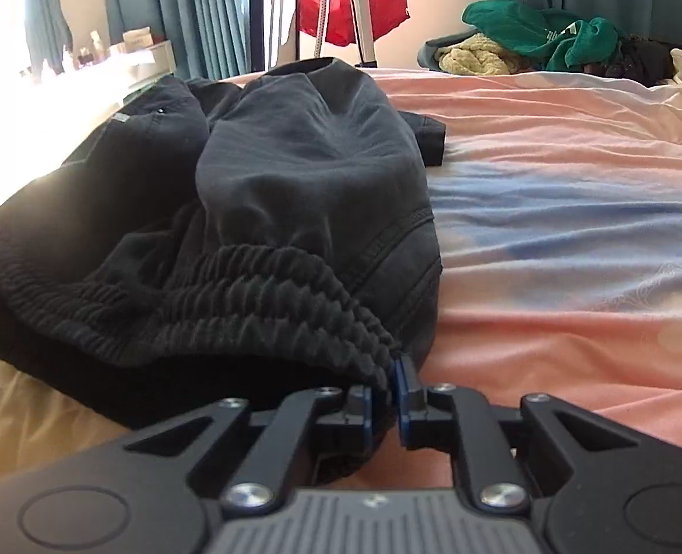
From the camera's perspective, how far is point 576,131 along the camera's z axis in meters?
0.49

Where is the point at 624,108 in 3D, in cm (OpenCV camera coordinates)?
(43.1, -26.1, 52.6)

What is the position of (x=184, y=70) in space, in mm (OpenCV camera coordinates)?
(-817, -1042, 1931)

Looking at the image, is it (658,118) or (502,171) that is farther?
(658,118)

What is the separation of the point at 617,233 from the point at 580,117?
1.021ft

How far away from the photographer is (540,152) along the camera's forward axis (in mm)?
447

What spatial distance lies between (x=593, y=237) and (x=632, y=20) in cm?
178.2

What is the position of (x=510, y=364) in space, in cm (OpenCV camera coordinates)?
(9.5, 5.0, 22.9)

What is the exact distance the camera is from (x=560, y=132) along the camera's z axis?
1.610 feet

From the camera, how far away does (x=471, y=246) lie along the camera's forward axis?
1.058ft

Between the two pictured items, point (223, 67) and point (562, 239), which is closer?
point (562, 239)

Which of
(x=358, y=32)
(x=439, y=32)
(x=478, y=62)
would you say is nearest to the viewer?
(x=358, y=32)

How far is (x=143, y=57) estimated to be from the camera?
64.42 inches

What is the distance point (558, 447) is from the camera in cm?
6.4

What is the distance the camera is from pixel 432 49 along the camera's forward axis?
1499 millimetres

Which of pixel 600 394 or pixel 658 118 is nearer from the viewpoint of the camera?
pixel 600 394

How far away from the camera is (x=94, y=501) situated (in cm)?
5.3

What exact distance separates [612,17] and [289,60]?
1.36m

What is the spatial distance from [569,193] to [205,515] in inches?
16.37

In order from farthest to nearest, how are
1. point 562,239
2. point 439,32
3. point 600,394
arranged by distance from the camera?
1. point 439,32
2. point 562,239
3. point 600,394

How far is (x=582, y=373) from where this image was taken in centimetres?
21.5

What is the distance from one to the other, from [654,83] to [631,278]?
1312mm

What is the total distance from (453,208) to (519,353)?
0.584ft
